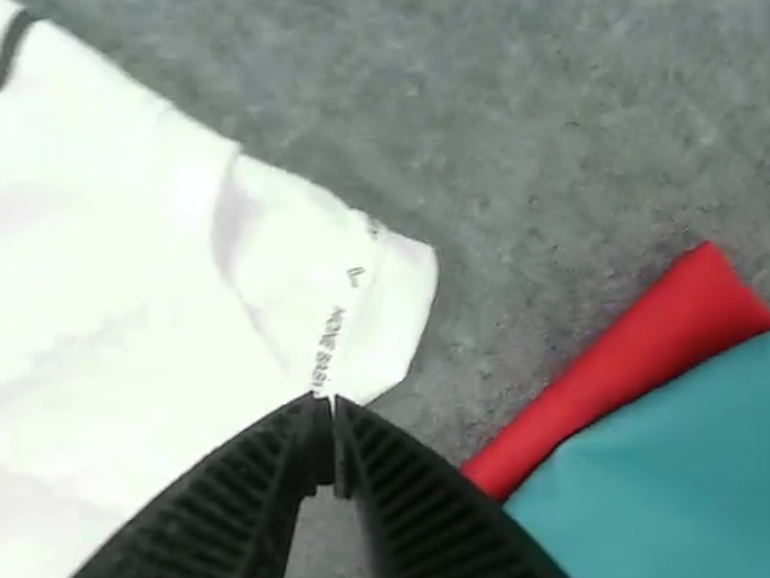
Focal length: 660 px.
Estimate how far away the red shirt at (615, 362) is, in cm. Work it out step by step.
Real size ≈ 8.7 cm
Opposite edges: (490, 441), (742, 283)
Size in the image = sqrt((742 - 490)^2 + (441 - 283)^2) = 297 px
Depth = focal length * real size / size in the image = 660 * 8.7 / 297 = 19.3 cm
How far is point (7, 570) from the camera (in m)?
0.223
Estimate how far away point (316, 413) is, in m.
0.127
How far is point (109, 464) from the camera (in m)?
0.211
